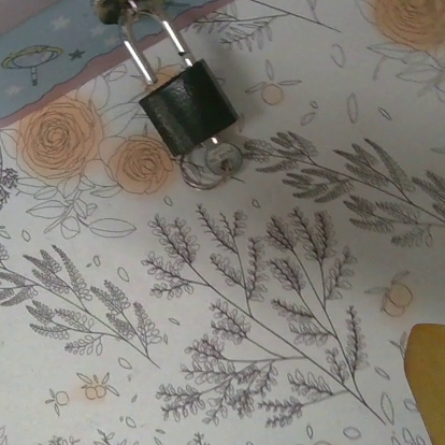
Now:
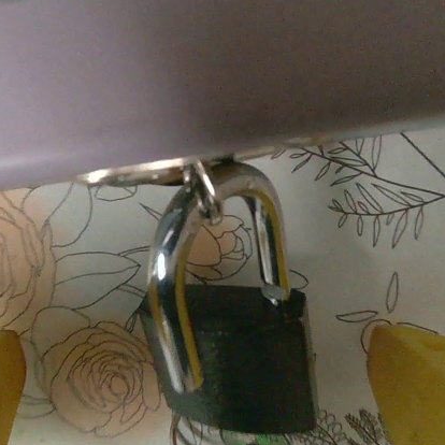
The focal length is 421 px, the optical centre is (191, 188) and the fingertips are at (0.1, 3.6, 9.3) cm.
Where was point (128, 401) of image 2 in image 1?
[156, 170]
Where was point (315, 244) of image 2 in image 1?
[222, 62]
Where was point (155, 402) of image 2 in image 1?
[170, 166]
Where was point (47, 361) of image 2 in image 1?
[111, 165]
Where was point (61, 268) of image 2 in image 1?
[103, 118]
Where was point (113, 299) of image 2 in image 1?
[132, 123]
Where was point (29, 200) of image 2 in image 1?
[78, 94]
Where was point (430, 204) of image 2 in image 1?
[270, 22]
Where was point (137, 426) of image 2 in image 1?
[165, 182]
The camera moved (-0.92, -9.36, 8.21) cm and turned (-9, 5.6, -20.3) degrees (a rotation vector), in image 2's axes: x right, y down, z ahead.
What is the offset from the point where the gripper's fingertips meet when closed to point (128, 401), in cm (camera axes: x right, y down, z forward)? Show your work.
Same point in image 1: (156, 170)
Lens distortion: small
Corrected for the turn = (156, 170) rotated by (9, -5.6, 20.3) degrees = (134, 85)
Shift in y = 85 - 401 = -316 px
Pixels from centre = 85 - 188 = -103 px
Depth = (focal length * move down - pixels from centre * move ahead) / shift = (421 * (-9.36) - (-103) * 8.21) / (-316) = (-3940.56 - (-845.63)) / (-316) = -3094.93 / (-316) = 9.8 cm
Right of the camera = (x - centre x) * depth / focal length = (128 - 191) * 9.8 / 421 = -1.5 cm
Down from the camera = (y - centre y) * depth / focal length = (401 - 188) * 9.8 / 421 = 5.0 cm
Offset = (right, down, depth) - fingertips = (-1.5, 5.0, 9.8) - (0.1, 3.6, 9.3) = (-1.6, 1.4, 0.5) cm
Is that point where the fingertips would close? maybe
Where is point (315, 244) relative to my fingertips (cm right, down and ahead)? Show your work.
Same point in image 1: (222, 62)
Lens distortion: small
Corrected for the turn = (222, 62) rotated by (9, -5.6, 20.3) degrees = (238, 1)
Shift in y = 1 - 244 = -243 px
Pixels from centre = 1 - 188 = -187 px
Depth = (focal length * move down - pixels from centre * move ahead) / shift = (421 * (-9.36) - (-187) * 8.21) / (-243) = (-3940.56 - (-1535.27)) / (-243) = -2405.29 / (-243) = 9.9 cm
Right of the camera = (x - centre x) * depth / focal length = (315 - 191) * 9.9 / 421 = 2.9 cm
Down from the camera = (y - centre y) * depth / focal length = (244 - 188) * 9.9 / 421 = 1.3 cm
Offset = (right, down, depth) - fingertips = (2.9, 1.3, 9.9) - (0.1, 3.6, 9.3) = (2.8, -2.3, 0.6) cm
Is that point where the fingertips would close? maybe
